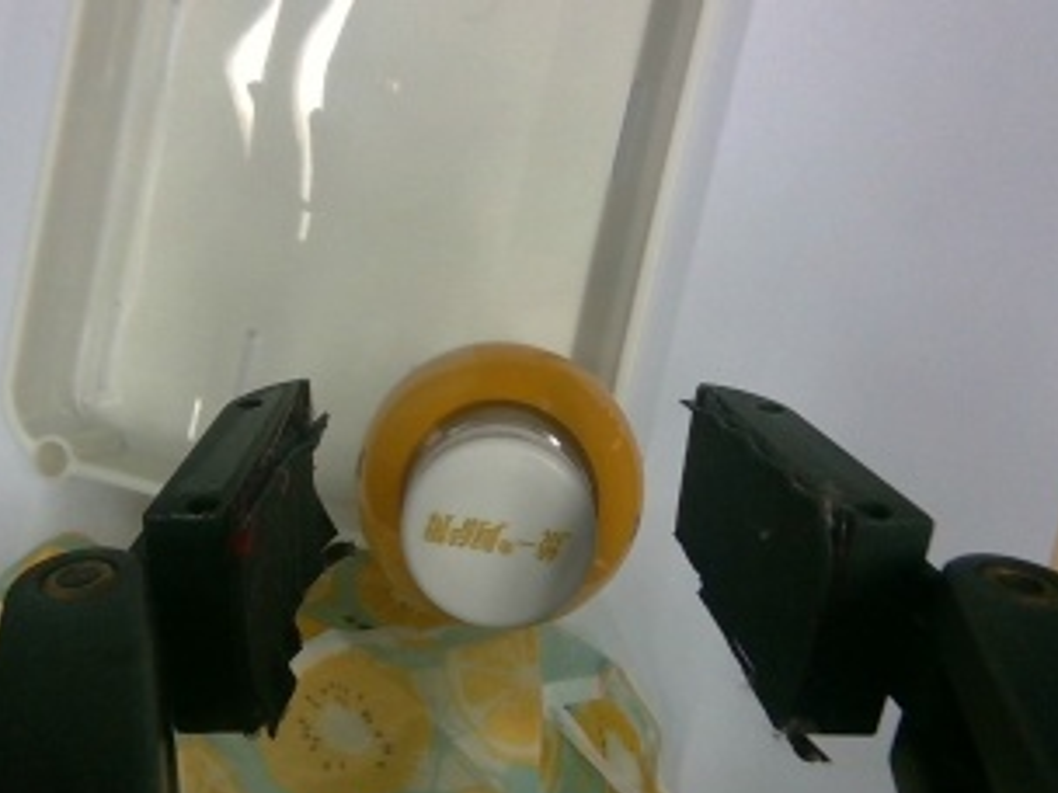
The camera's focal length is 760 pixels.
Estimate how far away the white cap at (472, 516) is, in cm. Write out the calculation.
Real span ≈ 2.7 cm
Opposite edges: (401, 516), (593, 516)
Apparent span = 593 - 401 = 192 px
Distance = focal length × real span / apparent span = 760 × 2.7 / 192 = 10.7 cm
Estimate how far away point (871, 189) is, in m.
0.262
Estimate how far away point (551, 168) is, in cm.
27.0
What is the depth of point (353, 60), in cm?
27.2
